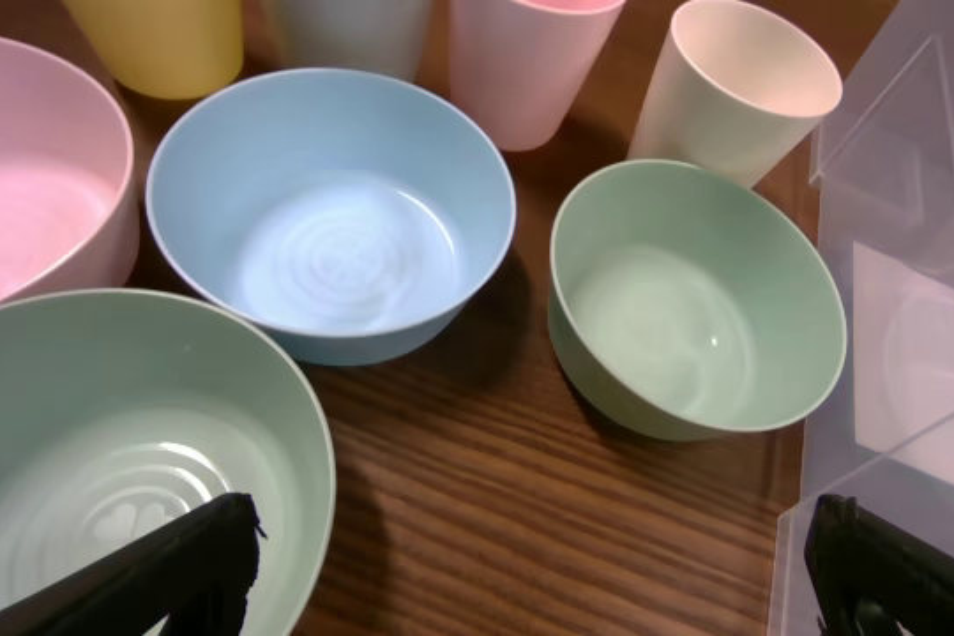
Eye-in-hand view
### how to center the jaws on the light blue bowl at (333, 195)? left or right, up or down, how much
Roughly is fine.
3 inches left / 0 inches up

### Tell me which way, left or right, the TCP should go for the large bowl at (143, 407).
left

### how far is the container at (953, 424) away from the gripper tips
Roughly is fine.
5 inches

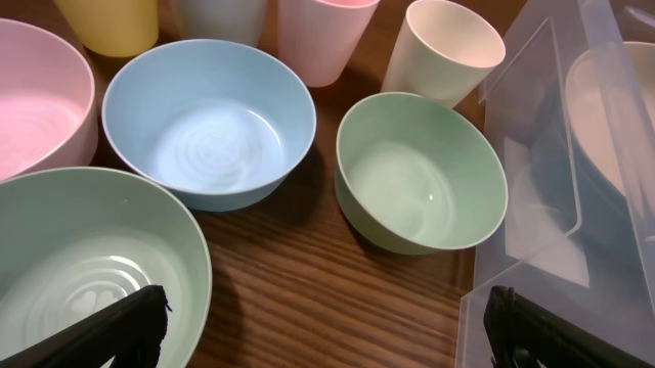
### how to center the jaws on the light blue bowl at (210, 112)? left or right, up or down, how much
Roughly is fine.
3 inches left / 0 inches up

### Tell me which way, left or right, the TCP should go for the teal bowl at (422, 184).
right

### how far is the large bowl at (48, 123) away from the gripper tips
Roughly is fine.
9 inches

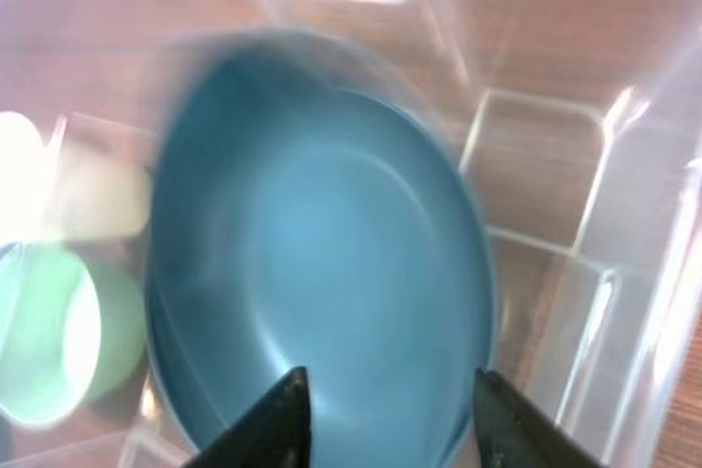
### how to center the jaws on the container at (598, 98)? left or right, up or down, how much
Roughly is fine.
4 inches right / 2 inches up

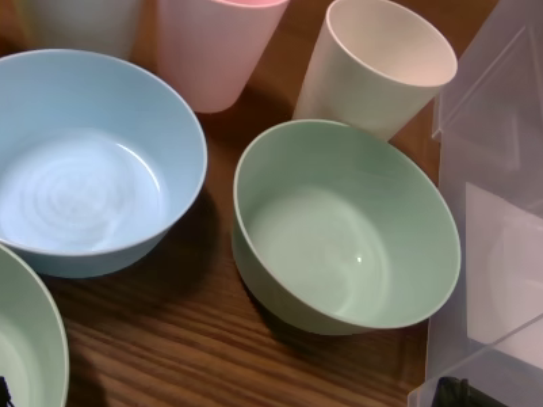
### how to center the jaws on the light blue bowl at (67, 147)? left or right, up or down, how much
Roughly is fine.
3 inches left / 0 inches up

